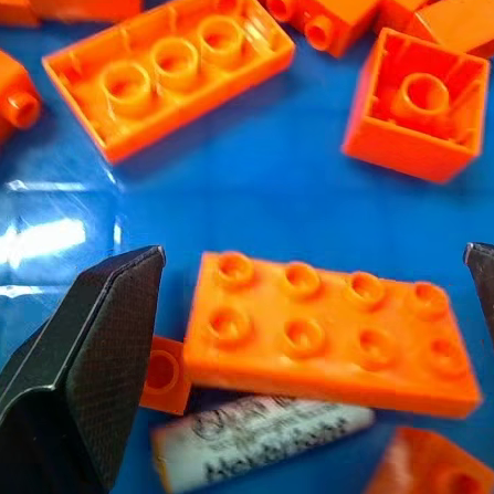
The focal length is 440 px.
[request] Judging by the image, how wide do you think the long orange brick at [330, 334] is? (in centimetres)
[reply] That'd be about 2.8 cm.
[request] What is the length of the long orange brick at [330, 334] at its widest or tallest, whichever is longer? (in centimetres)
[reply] I'd say 5.9 cm.
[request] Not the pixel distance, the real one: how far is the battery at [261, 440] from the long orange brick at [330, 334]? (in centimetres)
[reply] Roughly 2.7 cm.
